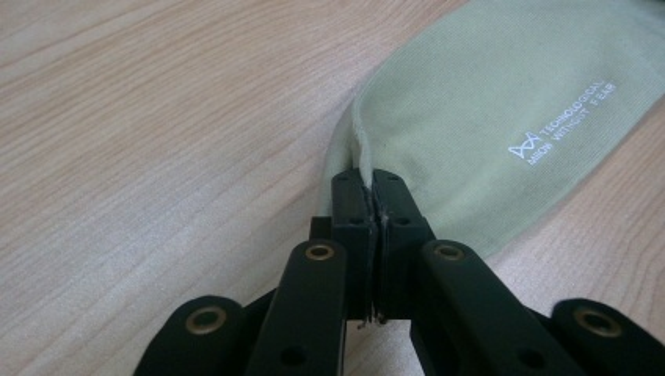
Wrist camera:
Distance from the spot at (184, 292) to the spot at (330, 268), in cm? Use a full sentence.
The Euclidean distance from the spot at (330, 268) to the spot at (184, 292) measures 6.1cm.

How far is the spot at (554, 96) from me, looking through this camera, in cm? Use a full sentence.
The camera depth at the spot at (554, 96) is 11.4cm.

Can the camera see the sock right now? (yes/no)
yes

